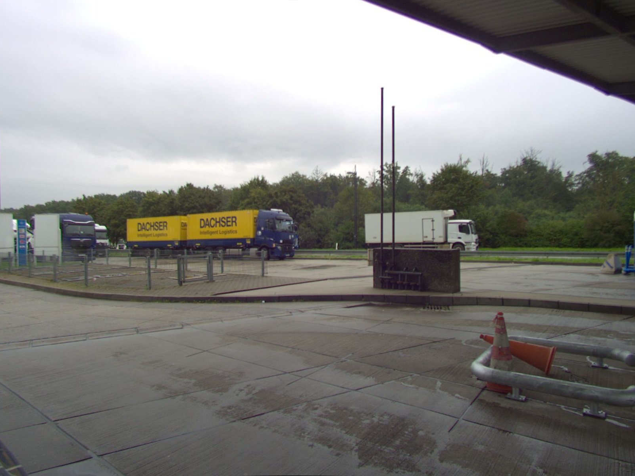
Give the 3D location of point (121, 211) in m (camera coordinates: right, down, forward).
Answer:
(-33.57, -4.47, 65.88)

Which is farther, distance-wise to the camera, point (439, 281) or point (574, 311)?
point (439, 281)

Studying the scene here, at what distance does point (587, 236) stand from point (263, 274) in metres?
36.1

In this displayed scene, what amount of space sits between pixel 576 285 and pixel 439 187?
111 ft

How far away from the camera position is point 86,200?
73.8 metres

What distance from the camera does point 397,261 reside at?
1050cm

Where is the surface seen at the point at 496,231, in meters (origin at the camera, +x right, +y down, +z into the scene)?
(18.69, -0.68, 42.63)

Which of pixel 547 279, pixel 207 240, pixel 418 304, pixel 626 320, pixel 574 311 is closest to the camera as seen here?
pixel 626 320

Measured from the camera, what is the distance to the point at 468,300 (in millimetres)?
9122

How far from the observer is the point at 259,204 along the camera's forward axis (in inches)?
2056

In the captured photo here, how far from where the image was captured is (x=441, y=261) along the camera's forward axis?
389 inches

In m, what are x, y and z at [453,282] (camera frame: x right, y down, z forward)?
(3.25, 1.04, 9.76)

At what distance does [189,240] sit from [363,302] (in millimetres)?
28685

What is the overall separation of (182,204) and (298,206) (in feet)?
60.4

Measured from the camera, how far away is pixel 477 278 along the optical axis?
15.5 meters

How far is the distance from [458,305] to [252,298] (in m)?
4.75

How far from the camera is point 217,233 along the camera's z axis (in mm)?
33207

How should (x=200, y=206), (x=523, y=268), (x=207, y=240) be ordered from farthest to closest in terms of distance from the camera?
1. (x=200, y=206)
2. (x=207, y=240)
3. (x=523, y=268)

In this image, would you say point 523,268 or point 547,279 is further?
point 523,268

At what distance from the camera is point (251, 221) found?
31.5 m

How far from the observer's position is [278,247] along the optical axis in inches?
1194

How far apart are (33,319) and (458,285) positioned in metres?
9.41

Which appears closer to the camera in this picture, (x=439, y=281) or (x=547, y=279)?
(x=439, y=281)
